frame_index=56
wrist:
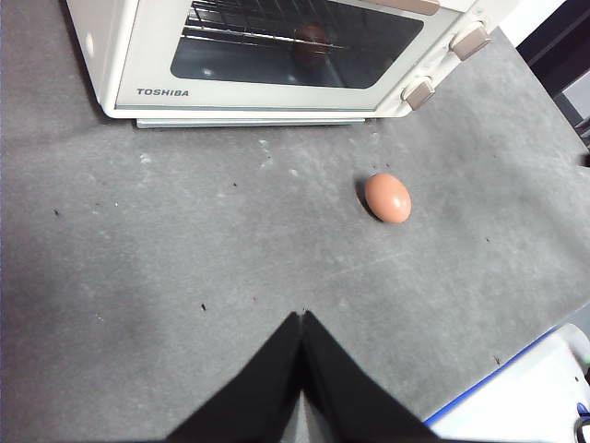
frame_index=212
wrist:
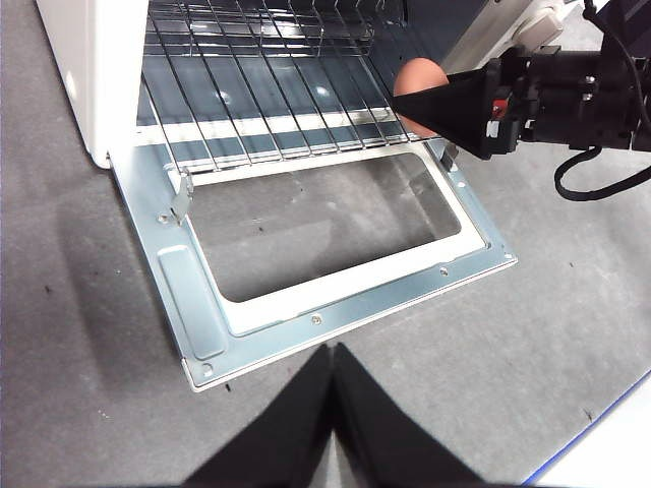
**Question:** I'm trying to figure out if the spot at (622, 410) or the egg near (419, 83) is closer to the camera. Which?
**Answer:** The egg near (419, 83).

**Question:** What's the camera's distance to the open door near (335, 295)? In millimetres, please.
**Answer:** 315 mm.

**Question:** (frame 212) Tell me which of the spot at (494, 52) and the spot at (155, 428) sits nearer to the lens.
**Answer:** The spot at (155, 428).

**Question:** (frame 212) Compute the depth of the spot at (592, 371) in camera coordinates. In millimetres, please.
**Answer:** 442 mm.

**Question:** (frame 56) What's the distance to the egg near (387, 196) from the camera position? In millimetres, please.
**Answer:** 450 mm.

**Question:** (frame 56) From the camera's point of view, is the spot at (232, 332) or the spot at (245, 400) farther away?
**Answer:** The spot at (232, 332).

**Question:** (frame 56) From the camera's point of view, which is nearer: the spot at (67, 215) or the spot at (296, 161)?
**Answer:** The spot at (67, 215).

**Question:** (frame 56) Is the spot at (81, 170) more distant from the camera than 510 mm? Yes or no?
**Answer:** No.

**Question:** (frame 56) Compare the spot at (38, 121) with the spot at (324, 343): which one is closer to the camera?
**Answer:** The spot at (324, 343).

